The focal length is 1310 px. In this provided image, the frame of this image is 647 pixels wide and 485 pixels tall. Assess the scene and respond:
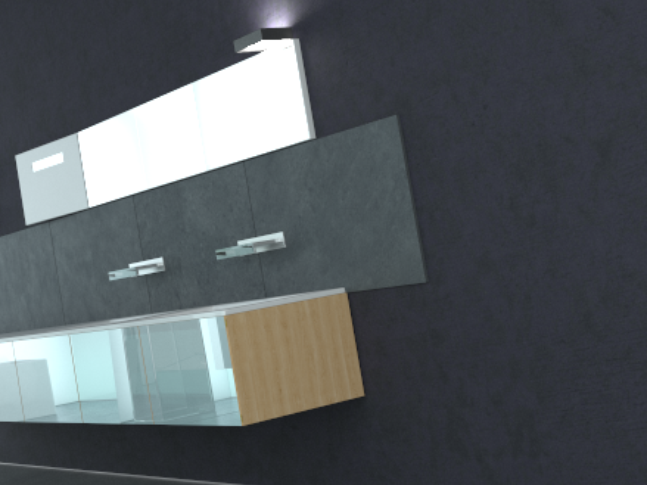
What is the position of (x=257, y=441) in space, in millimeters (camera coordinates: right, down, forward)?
(-385, 1149, 7638)

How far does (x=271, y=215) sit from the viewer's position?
716 cm

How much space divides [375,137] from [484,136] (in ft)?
2.48

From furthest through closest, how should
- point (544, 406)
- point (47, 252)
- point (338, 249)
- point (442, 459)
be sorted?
point (47, 252), point (338, 249), point (442, 459), point (544, 406)

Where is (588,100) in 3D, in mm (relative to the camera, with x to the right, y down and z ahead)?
(1054, -563, 5188)

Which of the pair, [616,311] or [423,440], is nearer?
[616,311]

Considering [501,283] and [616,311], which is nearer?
[616,311]

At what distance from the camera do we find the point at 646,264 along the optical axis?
16.6 ft

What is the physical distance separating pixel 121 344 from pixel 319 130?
5.44ft

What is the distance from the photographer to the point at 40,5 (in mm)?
9345

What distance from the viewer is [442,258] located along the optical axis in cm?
606

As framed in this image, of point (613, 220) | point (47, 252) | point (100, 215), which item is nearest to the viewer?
point (613, 220)

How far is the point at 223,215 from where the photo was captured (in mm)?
7581

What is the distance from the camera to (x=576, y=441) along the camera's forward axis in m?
5.51

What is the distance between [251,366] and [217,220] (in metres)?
1.53

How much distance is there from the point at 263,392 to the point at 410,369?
0.72m

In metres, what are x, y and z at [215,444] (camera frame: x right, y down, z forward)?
(-0.66, 1.23, 8.04)

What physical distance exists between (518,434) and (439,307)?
2.29ft

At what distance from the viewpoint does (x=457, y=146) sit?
5.86m

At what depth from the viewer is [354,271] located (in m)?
6.60

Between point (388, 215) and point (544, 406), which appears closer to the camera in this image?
point (544, 406)

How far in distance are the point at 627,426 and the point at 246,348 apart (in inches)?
75.2

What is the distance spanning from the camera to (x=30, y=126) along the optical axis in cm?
977
